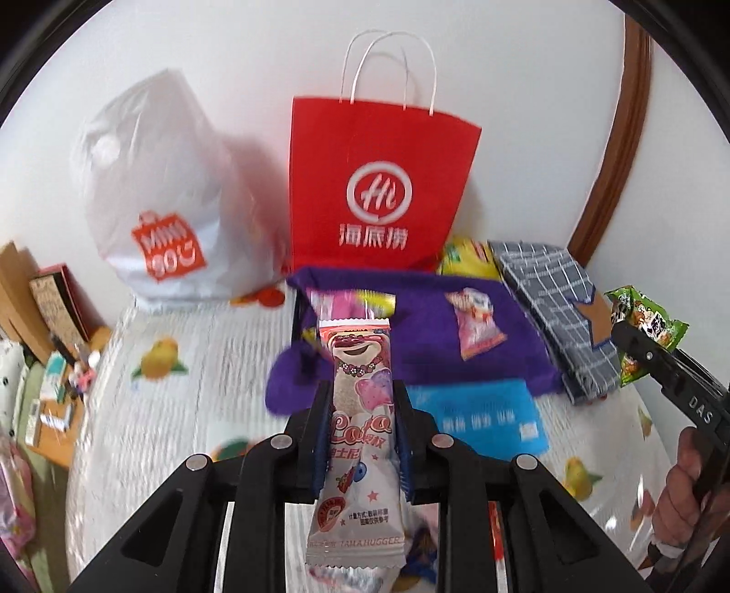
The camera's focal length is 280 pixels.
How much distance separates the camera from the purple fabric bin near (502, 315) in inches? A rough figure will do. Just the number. 16
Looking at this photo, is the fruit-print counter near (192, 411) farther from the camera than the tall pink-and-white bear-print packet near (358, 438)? Yes.
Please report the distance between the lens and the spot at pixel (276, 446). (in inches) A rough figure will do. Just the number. 3
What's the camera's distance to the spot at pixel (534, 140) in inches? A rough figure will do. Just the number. 15
